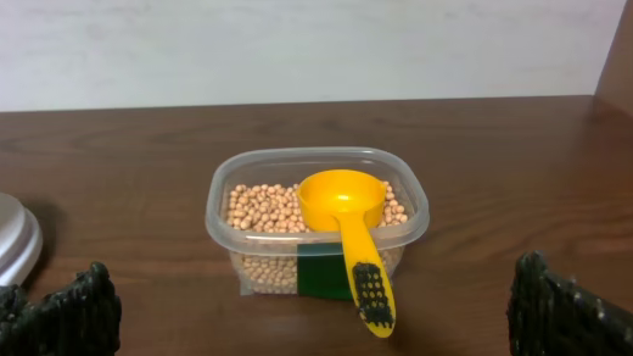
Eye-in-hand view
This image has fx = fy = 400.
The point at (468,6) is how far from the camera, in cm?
56.4 cm.
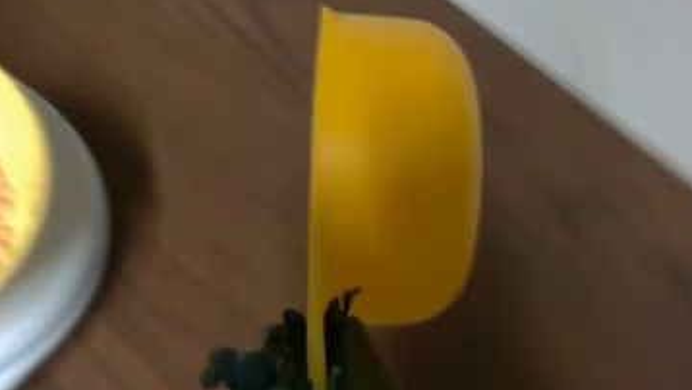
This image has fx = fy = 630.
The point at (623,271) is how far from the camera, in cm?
40.0 cm.
